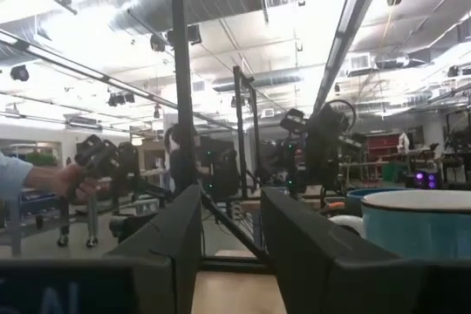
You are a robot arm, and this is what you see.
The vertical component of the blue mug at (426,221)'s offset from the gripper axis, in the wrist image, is 47mm down.
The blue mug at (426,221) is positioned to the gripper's right.
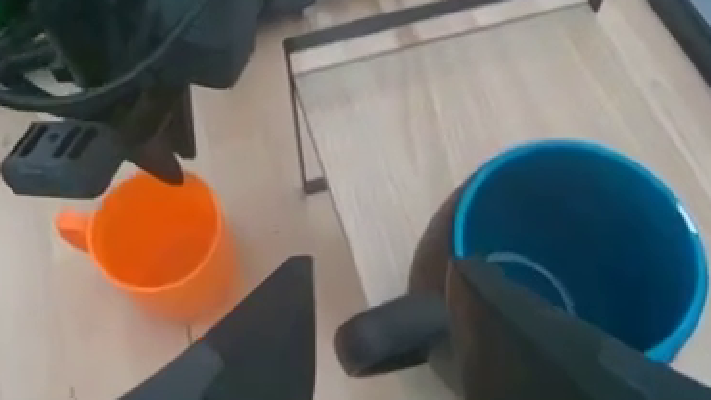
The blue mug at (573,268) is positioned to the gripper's right.
